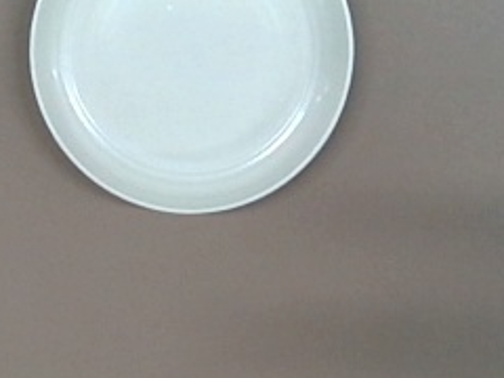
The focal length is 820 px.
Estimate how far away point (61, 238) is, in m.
0.552
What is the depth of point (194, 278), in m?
0.561
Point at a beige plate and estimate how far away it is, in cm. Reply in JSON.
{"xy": [194, 47], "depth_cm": 51.7}
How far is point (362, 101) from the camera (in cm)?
53.0
